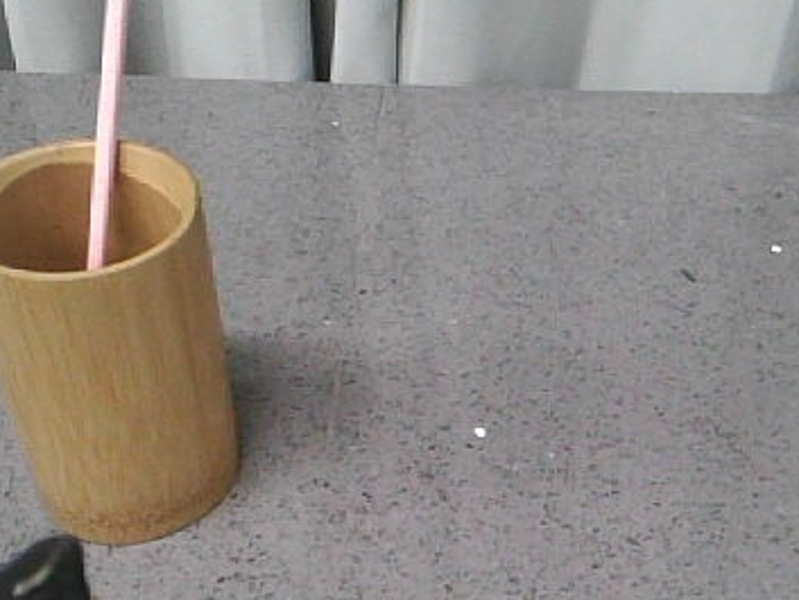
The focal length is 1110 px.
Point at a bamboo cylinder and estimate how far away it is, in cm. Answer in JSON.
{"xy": [107, 356], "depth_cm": 35.5}
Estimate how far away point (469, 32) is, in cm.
68.6
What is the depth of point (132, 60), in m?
0.731
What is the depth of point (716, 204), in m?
0.605
